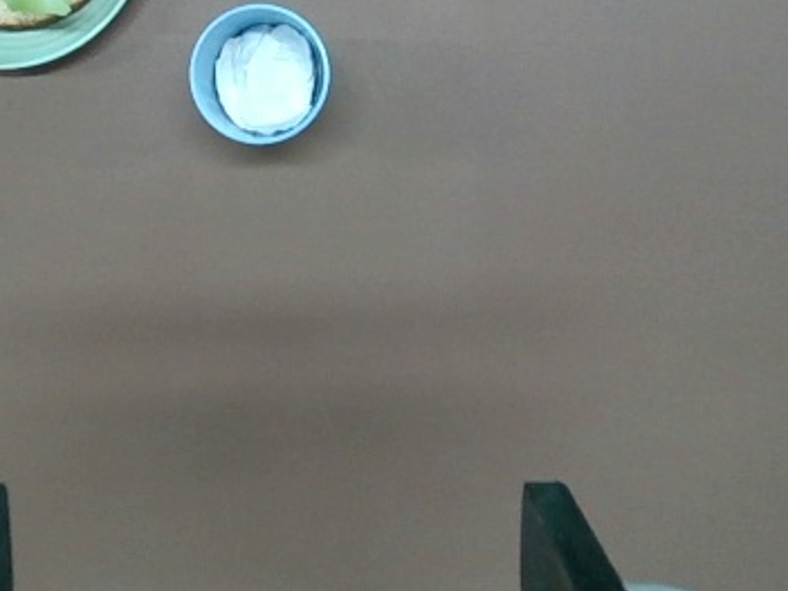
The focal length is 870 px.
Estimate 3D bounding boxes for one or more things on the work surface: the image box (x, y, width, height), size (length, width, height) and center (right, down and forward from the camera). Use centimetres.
- small blue bowl: [189, 2, 141, 144]; [8.4, 8.3, 7.3]; [-8.3, -13.8, 53.8] cm

